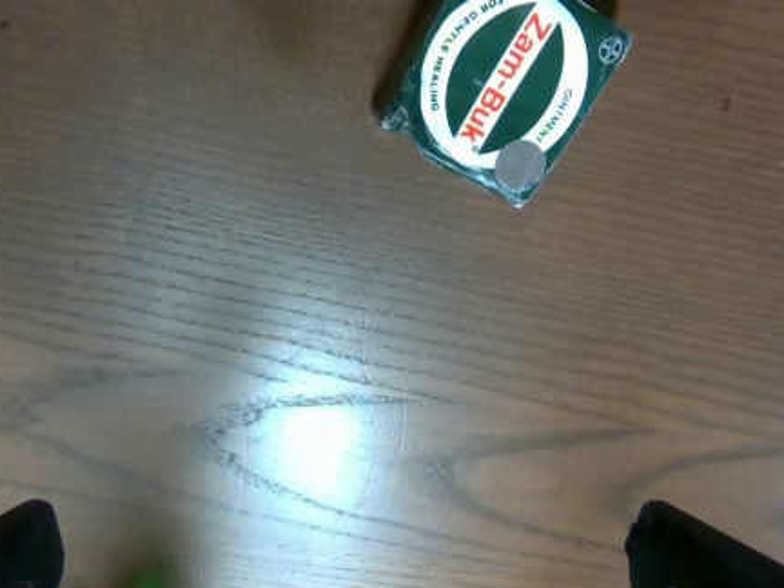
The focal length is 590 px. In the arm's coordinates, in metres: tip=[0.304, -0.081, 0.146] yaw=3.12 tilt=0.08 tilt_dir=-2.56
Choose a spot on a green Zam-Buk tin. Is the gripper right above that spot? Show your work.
Green Zam-Buk tin: pixel (510, 62)
Spot straight below the gripper: (314, 254)
Error right in the picture ≈ 0.062 m
Error up in the picture ≈ 0.071 m
Picture right, in the arm's axes = (cos(yaw), sin(yaw)) = (cos(3.12), sin(3.12)) = (-1.000, 0.022)
Picture up, in the arm's axes = (-sin(yaw), cos(yaw)) = (-0.022, -1.000)
Move = error right · picture right + error up · picture up = 0.062 · (-1.000, 0.022) + 0.071 · (-0.022, -1.000) = (-0.064, -0.070) m
Goal = tip + move = (0.304, -0.081) + (-0.064, -0.070) = (0.240, -0.151) m
Length of the move = √((-0.064)² + (-0.070)²) = 0.095 m
Lined up (within 0.02 m)? 0.095 ≥ 0.02, so no
